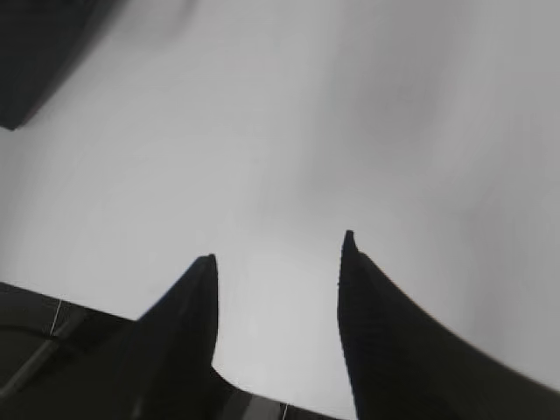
Are the camera and the spot at x=398, y=268 separated by more than 20 inches? (Y/N)
N
How far is the spot at x=200, y=183 from me, looking through this camera in inches?
Somewhere near 11.8 inches.
From this vantage point, how far off is the spot at x=389, y=212 in inches?
Maybe 11.2 inches.
The spot at x=262, y=72 — depth in inches?
It's 11.7 inches away.
What's the z-distance of the spot at x=305, y=141 from the camera in inches?
11.5 inches from the camera.
How far is it from the spot at x=398, y=268 over to the spot at x=389, y=212 in inches?
Roughly 1.5 inches.
What's the range from the camera to the spot at x=309, y=123 in inches?
I'd say 11.5 inches.
Next, the distance between the spot at x=262, y=72 and the spot at x=68, y=21. Report lengths in inches.
approx 5.2 inches
